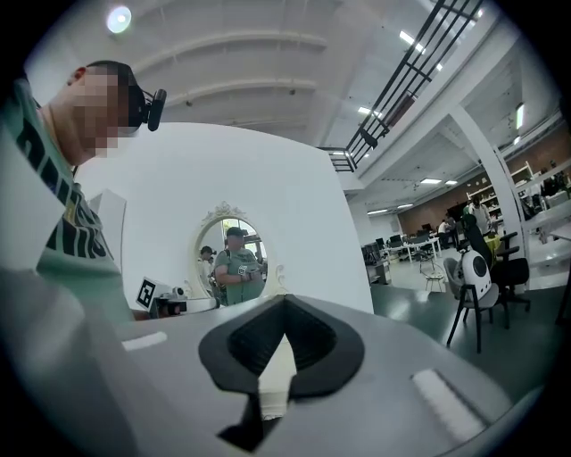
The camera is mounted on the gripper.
the point at (x=217, y=134) depth from viewpoint	95 centimetres
depth to the point at (x=293, y=269)	76 centimetres
proximity winner the point at (x=304, y=250) vs the point at (x=401, y=156)	the point at (x=304, y=250)
the point at (x=322, y=219) range from camera	89 centimetres
lens-to-point at (x=194, y=189) distance	79 centimetres
d(the point at (x=304, y=250), the point at (x=383, y=222))	562 centimetres
the point at (x=383, y=222) depth estimate	488 centimetres
